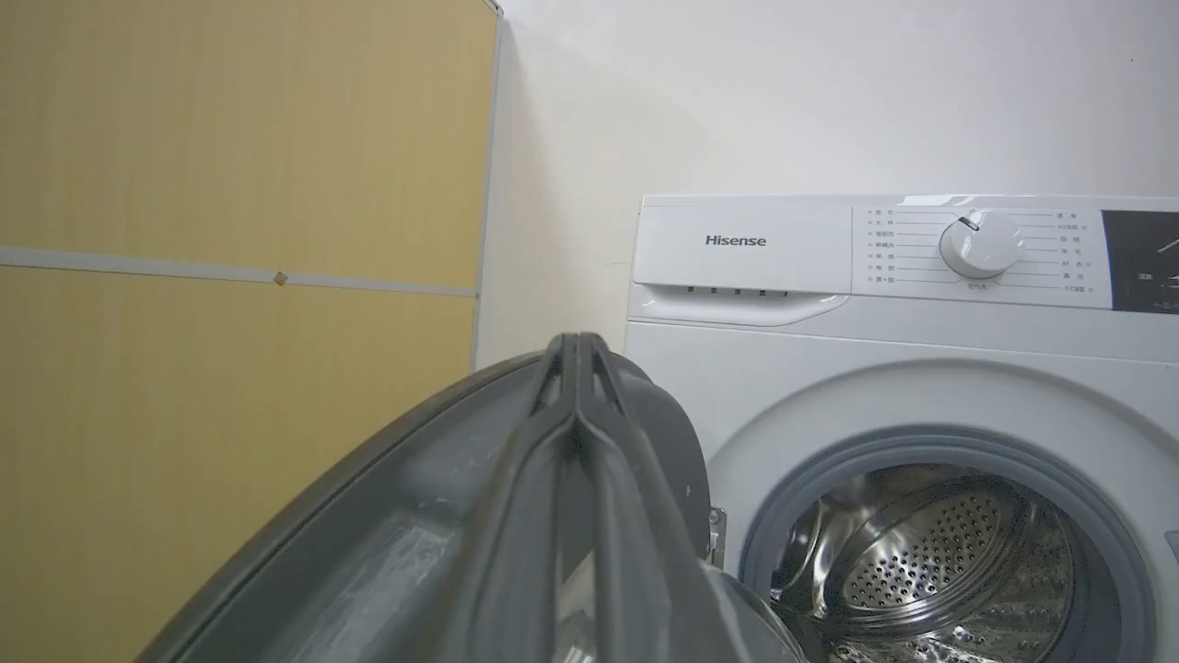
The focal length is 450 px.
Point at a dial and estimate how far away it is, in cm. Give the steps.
Pixel: (982, 245)
Edges: (939, 244), (1021, 244)
Apparent size = 1021 - 939 = 82 px
True size ≈ 6.3 cm
Depth = focal length × true size / apparent size = 450 × 6.3 / 82 = 34.6 cm
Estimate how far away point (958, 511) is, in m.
0.642
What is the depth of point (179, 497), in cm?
56.3
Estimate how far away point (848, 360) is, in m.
0.404
